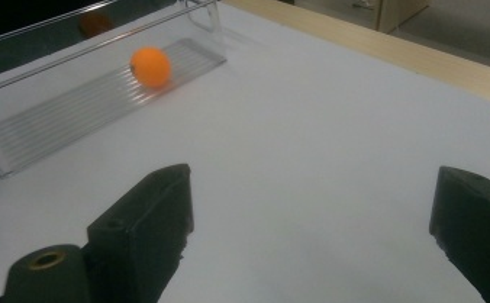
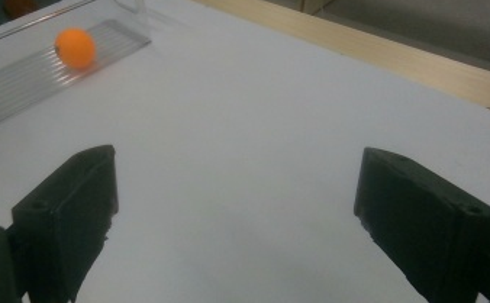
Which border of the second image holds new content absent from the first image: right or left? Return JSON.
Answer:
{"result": "right"}
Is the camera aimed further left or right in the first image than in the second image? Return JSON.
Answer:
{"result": "left"}
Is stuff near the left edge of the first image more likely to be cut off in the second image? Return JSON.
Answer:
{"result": "yes"}
